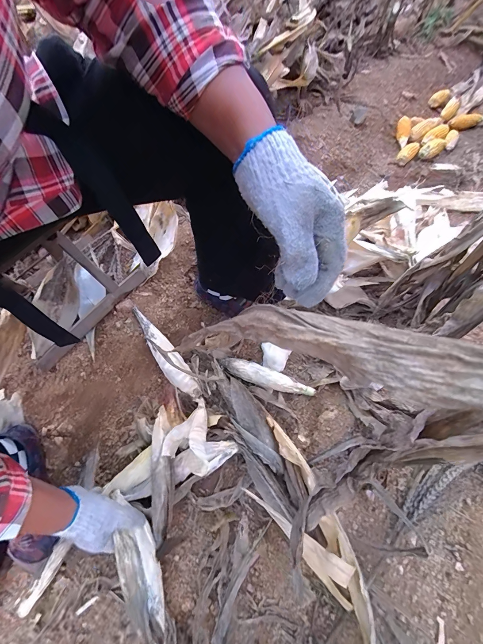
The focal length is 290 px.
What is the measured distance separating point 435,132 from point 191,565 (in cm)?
145.0

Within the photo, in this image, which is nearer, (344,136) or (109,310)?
(109,310)

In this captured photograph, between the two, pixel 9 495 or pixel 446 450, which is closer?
pixel 446 450

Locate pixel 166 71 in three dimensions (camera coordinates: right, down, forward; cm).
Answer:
(-6.4, -21.3, 25.1)

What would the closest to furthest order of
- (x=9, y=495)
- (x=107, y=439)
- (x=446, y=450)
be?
(x=446, y=450), (x=9, y=495), (x=107, y=439)

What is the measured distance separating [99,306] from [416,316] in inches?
26.48

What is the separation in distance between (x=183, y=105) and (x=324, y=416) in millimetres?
522

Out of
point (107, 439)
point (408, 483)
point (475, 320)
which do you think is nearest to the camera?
point (475, 320)

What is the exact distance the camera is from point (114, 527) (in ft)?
1.39

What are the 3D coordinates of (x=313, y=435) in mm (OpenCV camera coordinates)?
(135, 213, 552)

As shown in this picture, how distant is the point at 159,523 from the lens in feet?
1.42

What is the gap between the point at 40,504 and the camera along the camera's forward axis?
14.67 inches

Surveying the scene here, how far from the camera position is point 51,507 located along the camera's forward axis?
1.236ft

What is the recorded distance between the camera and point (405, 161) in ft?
3.43

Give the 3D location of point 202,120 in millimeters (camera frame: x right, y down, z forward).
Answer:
(-35, -184, 269)

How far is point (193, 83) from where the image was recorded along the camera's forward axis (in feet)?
0.80

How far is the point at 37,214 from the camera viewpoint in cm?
31.7

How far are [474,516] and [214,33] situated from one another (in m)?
0.74

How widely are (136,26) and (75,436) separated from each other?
0.61 m

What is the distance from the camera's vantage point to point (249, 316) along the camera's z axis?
0.580 ft

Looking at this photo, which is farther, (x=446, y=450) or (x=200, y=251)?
(x=200, y=251)

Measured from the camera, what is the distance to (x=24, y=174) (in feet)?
1.00

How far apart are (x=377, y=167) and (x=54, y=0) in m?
1.03
